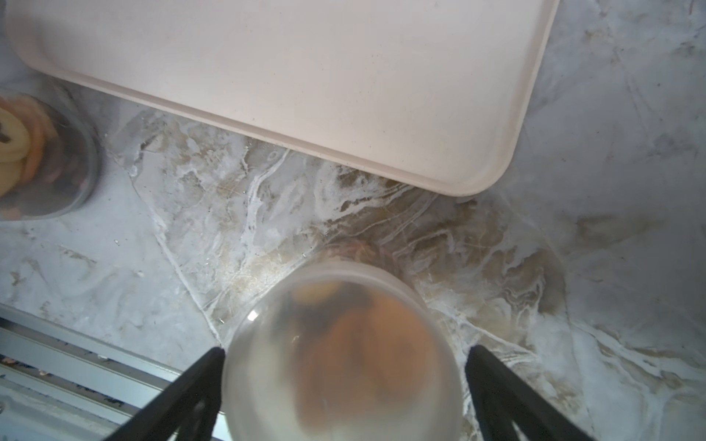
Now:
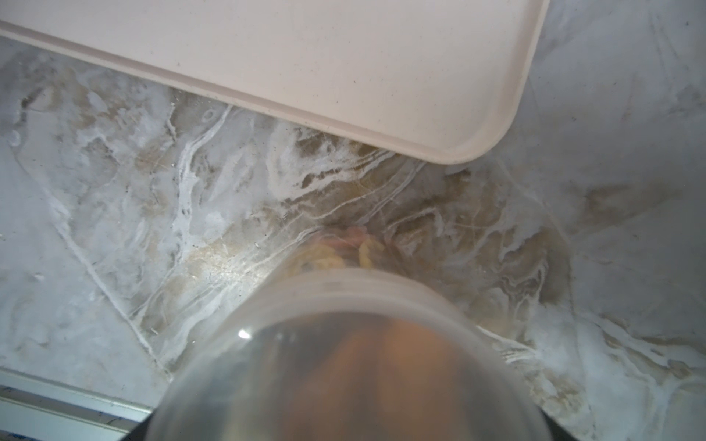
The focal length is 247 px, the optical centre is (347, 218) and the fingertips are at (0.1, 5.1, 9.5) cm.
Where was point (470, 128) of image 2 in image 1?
[475, 167]
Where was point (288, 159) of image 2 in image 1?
[331, 189]
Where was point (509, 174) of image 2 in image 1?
[509, 204]
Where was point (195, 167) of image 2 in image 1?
[260, 194]
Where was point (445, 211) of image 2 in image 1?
[456, 232]
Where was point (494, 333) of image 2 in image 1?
[498, 337]
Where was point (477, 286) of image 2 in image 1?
[484, 295]
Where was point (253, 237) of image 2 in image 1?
[301, 249]
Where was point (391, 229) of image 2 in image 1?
[411, 246]
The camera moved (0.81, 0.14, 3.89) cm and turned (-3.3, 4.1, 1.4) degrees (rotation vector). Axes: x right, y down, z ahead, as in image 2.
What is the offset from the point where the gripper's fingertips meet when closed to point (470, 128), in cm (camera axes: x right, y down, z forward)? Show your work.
Match in image 1: (475, 167)
Lens distortion: small
With the camera's turn undone = (475, 167) rotated by (3.3, -4.1, -1.4) degrees = (454, 151)
Shift in y = 151 − 128 = 23 px
Pixels from centre = 151 − 218 = -67 px
Depth = (focal length × move down − pixels from centre × move ahead) / shift = (247 × 0.14 − (-67) × 3.89) / 23 = (34.58 − (-260.63)) / 23 = 295.21 / 23 = 12.8 cm
Right of the camera ≈ 6.4 cm
Down from the camera ≈ -4.4 cm
Offset = (right, down, depth) − fingertips = (6.4, -4.4, 12.8) − (0.1, 5.1, 9.5) = (6.3, -9.5, 3.3) cm
Would the fingertips close on that exact spot? no
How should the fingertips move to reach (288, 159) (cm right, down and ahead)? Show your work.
Match in image 1: (331, 189)
Lens distortion: small
With the camera's turn undone = (331, 189) rotated by (3.3, -4.1, -1.4) degrees = (312, 175)
Shift in x = 312 − 288 = 24 px
Pixels from centre = 312 − 347 = -35 px
Depth = (focal length × move right − pixels from centre × move ahead) / shift = (247 × 0.81 − (-35) × 3.89) / 24 = (200.07 − (-136.15)) / 24 = 336.22 / 24 = 14.0 cm
Right of the camera ≈ -3.4 cm
Down from the camera ≈ -3.1 cm
Offset = (right, down, depth) − fingertips = (-3.4, -3.1, 14.0) − (0.1, 5.1, 9.5) = (-3.5, -8.2, 4.5) cm
Would the fingertips close on that exact spot? no
